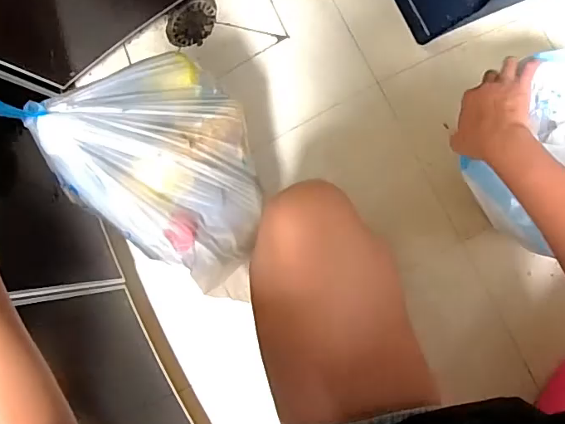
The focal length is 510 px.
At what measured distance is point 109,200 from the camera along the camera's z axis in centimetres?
46.1

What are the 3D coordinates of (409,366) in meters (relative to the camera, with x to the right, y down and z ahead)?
(0.132, 0.165, 0.513)

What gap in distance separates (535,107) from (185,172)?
1.477 ft

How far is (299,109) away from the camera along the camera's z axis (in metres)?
0.861

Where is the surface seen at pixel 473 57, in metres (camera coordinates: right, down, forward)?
(0.304, -0.264, 0.779)

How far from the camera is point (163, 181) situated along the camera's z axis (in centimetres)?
49.0

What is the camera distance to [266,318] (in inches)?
19.76

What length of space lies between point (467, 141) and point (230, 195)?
27.2 cm

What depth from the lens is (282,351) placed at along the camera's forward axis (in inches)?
19.22

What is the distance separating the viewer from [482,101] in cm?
49.8

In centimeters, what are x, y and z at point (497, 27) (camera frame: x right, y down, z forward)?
(34.4, -32.3, 77.0)

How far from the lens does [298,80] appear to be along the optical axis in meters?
0.864

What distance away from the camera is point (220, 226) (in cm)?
59.5

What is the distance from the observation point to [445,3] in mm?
791
